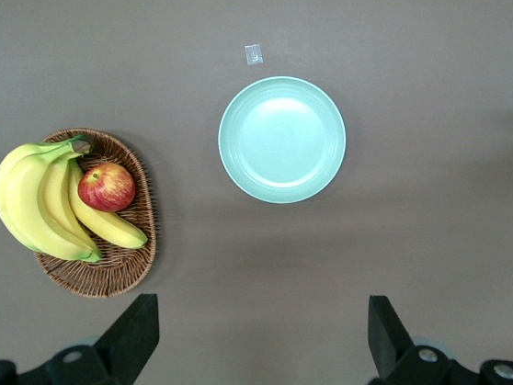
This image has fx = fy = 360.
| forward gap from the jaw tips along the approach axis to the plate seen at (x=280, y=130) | 41.5 centimeters |
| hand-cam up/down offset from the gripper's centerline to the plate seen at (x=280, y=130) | 8.8 centimeters up |
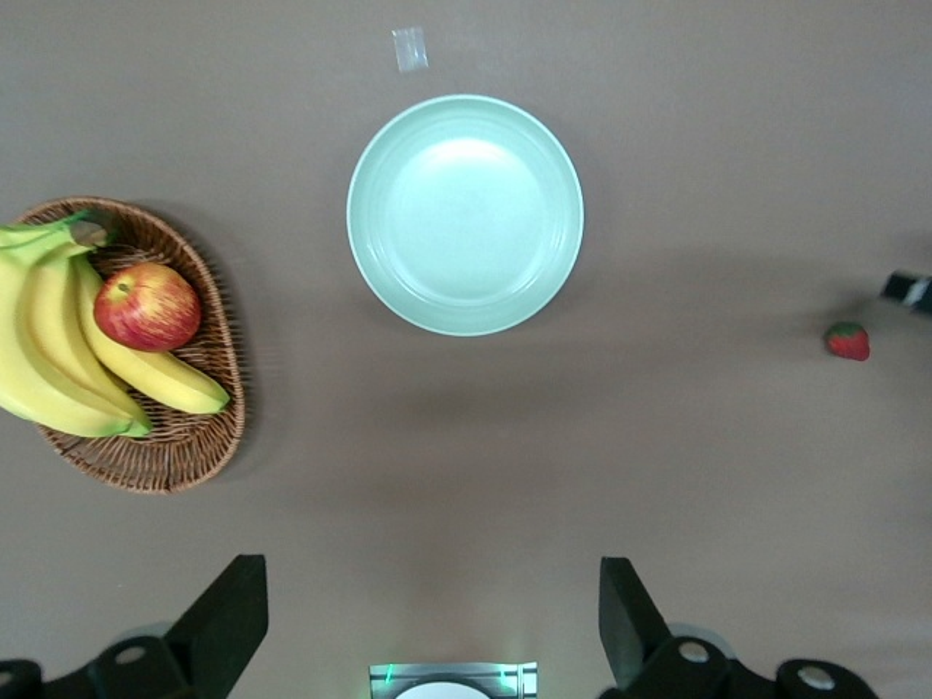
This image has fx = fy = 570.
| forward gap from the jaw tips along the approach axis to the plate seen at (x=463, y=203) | 33.6 centimeters |
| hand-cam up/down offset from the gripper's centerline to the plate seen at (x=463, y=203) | 16.5 centimeters up |
